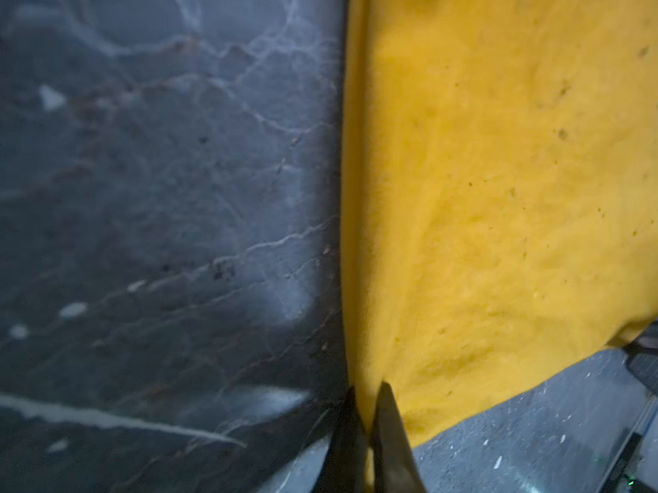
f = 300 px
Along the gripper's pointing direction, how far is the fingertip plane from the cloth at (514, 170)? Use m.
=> I'd say 0.037 m.
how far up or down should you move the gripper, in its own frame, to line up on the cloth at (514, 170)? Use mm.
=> Go 62 mm up.
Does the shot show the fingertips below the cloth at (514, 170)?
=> Yes.
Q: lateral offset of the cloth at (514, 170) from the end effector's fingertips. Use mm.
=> 49 mm right or so.
